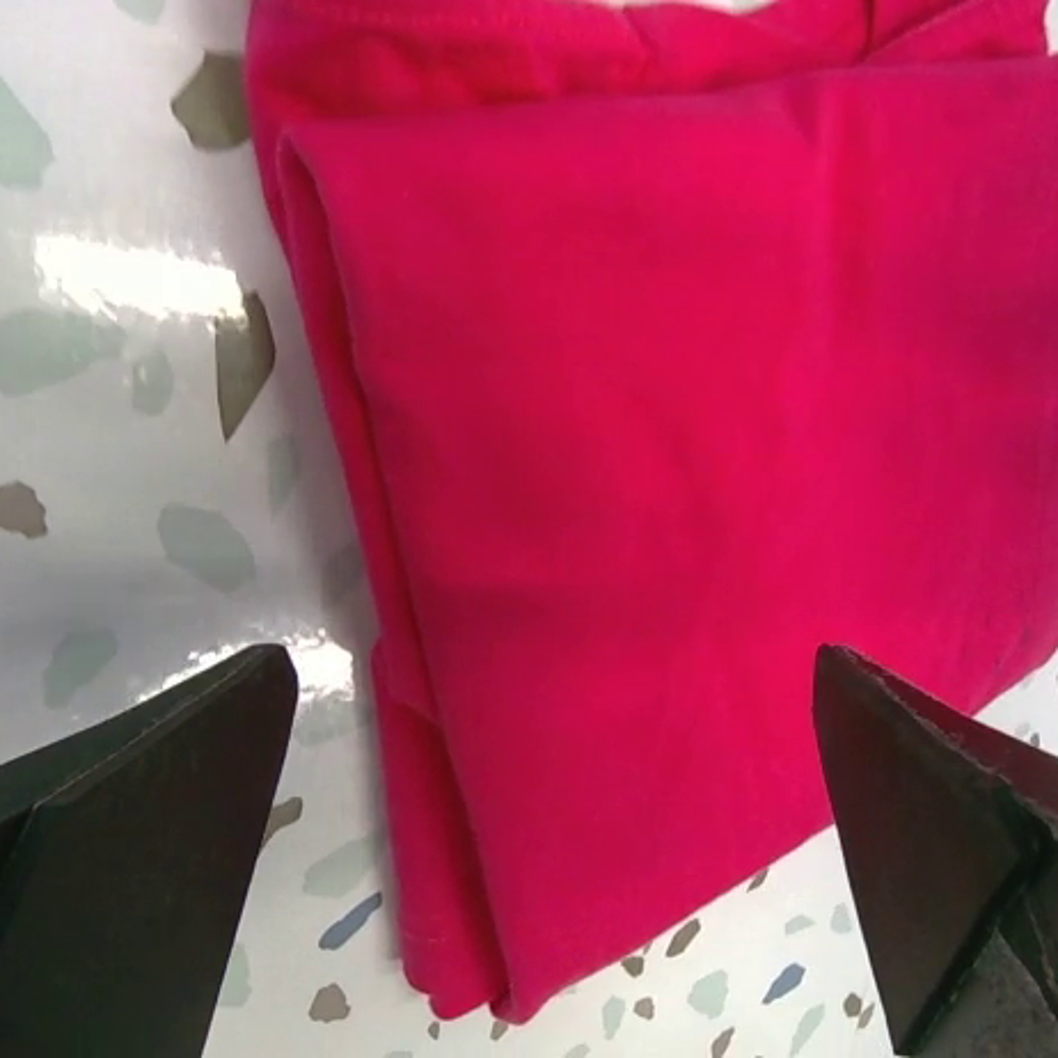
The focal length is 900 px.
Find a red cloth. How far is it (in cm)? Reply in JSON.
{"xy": [704, 312], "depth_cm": 19.0}
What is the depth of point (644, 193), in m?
0.174
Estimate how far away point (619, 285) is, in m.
0.177
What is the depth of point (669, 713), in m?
0.215
